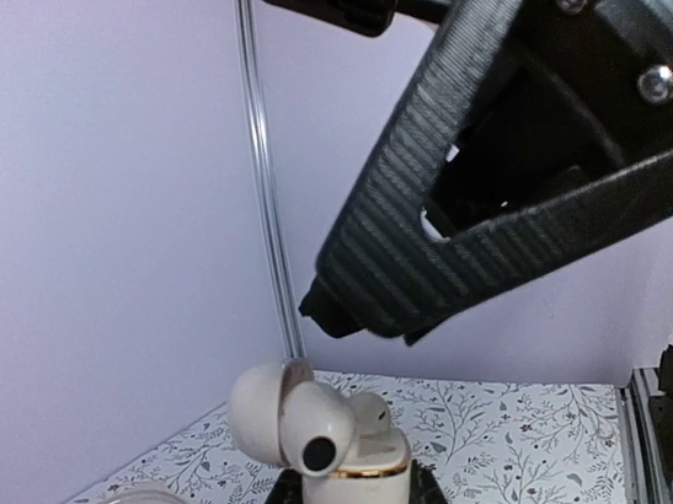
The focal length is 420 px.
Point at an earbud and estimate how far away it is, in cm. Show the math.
Pixel: (318, 433)
Edges: (279, 429), (356, 429)
Apparent size = 356 - 279 = 77 px
Physical size ≈ 1.3 cm
Depth = focal length × physical size / apparent size = 420 × 1.3 / 77 = 7.1 cm
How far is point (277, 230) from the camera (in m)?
0.932
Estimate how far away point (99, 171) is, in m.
0.569
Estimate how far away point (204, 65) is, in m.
0.759
